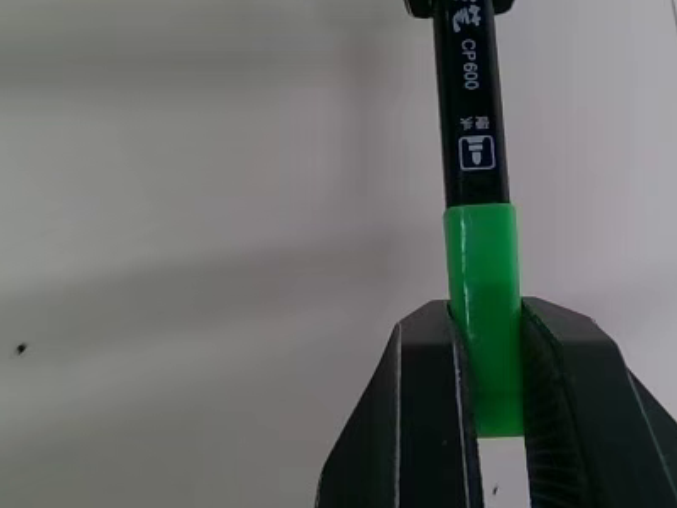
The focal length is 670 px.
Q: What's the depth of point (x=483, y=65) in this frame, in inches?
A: Looks like 4.3 inches.
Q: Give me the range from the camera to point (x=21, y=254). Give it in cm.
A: That's 13.4 centimeters.
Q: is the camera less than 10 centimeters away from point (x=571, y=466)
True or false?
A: true
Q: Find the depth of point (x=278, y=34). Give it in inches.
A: Roughly 6.7 inches from the viewpoint.
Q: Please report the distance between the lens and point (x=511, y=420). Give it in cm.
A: 9.1 centimeters from the camera.
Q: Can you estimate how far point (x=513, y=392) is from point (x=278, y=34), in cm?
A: ~11.4 centimeters
